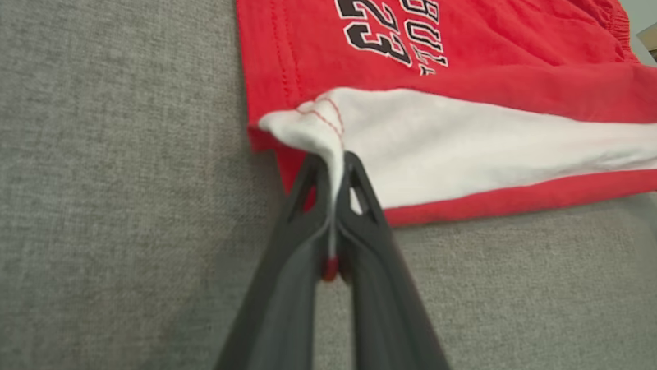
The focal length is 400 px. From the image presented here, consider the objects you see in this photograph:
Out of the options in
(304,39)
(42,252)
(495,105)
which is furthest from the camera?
(495,105)

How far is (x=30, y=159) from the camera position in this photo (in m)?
0.089

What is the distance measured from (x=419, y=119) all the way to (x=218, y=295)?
0.093m

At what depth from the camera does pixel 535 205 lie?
0.183 metres

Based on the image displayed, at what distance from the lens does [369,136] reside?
0.137 metres

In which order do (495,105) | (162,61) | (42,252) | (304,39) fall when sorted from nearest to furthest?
(42,252) → (162,61) → (304,39) → (495,105)

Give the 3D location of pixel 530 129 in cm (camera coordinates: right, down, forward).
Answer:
(9.2, -2.6, 18.3)

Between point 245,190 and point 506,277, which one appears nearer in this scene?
point 245,190

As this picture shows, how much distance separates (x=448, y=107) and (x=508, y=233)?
2.44 inches

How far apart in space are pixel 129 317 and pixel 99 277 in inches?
0.45

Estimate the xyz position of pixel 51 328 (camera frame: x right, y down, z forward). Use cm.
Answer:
(-5.9, 3.1, 8.5)

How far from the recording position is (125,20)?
0.362 ft

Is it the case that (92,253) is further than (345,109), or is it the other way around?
(345,109)

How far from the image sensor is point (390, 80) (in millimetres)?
151

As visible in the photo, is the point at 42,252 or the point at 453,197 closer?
the point at 42,252

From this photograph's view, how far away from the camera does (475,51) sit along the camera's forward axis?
7.84 inches

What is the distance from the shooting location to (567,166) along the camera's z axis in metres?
0.188

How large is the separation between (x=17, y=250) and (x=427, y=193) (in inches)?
4.84

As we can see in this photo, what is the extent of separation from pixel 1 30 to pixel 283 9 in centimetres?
8.7

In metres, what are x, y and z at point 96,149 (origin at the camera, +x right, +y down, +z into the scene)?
(-0.058, -0.009, 0.097)

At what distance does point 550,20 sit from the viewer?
24.9 cm

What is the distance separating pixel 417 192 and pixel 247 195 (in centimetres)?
6.4

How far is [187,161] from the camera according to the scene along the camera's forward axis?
11.0cm
